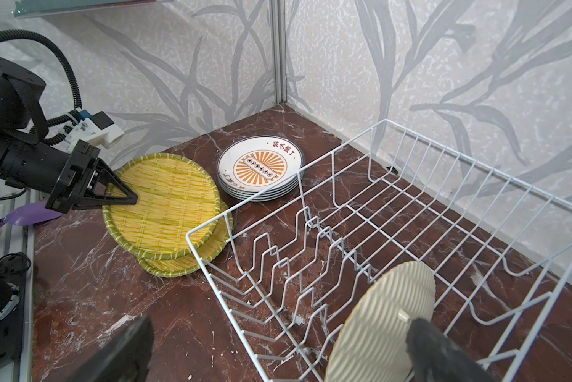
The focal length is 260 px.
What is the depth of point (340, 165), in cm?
62.5
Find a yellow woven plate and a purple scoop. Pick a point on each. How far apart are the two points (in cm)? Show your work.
Yellow woven plate: pixel (175, 188), depth ≈ 46.2 cm
Purple scoop: pixel (30, 214), depth ≈ 53.2 cm
Gap across the image ≈ 33.3 cm
Depth gap = 53.2 - 46.2 = 7.0 cm
Total distance = √(gap across the image² + depth gap²) = √(33.3² + 7.0²) = 34.0 cm
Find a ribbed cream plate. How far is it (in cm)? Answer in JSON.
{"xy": [370, 365], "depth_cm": 23.6}
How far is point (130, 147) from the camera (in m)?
0.727
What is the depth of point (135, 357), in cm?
8.4
